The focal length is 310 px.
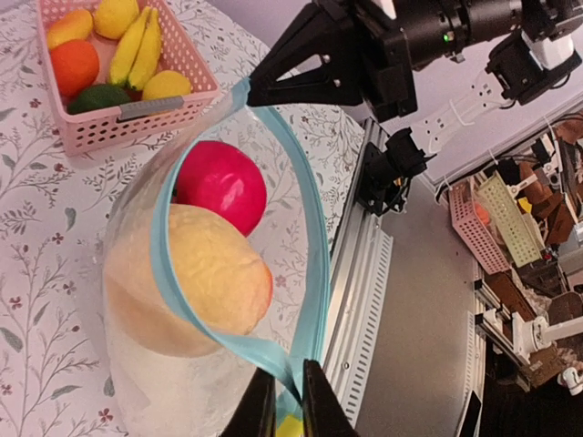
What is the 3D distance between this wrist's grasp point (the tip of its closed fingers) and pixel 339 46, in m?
0.167

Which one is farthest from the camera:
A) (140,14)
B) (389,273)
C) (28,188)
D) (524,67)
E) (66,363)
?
(389,273)

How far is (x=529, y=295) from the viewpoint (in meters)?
1.160

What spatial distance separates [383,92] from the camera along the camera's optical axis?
0.534 ft

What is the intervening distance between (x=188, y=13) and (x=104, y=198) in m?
0.473

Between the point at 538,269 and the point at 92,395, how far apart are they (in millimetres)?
4034

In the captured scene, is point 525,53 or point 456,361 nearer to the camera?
point 525,53

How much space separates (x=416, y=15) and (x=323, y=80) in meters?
0.078

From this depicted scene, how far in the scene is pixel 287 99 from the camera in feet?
0.665

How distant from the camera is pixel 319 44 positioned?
0.161 meters

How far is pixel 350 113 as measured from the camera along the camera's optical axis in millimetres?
787

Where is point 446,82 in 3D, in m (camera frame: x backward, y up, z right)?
(-0.664, 0.332, 0.398)

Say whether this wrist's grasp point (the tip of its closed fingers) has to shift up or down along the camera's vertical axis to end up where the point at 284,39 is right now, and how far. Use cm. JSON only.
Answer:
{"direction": "up", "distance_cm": 16.3}

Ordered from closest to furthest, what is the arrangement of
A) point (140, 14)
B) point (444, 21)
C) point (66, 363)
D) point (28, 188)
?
1. point (444, 21)
2. point (66, 363)
3. point (28, 188)
4. point (140, 14)

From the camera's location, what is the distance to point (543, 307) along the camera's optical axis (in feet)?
3.661

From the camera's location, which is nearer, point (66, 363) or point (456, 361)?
point (66, 363)

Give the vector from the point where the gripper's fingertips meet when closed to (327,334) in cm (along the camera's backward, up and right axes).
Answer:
(-31.9, -11.7, 5.4)

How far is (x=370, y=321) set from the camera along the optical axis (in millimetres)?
468

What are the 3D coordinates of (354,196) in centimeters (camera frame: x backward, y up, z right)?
(-58.4, 3.5, 12.6)

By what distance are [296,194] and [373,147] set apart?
0.298 metres

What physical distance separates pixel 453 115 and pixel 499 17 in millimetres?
332

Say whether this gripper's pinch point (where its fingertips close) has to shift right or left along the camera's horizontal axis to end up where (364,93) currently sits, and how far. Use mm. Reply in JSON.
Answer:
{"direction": "right", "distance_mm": 49}

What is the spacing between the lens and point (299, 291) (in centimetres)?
41.8

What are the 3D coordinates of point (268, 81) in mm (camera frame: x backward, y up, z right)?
(-188, 86, -13)

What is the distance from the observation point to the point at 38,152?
0.281m

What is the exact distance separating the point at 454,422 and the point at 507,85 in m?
0.641

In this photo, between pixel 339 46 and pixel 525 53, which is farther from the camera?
pixel 525 53
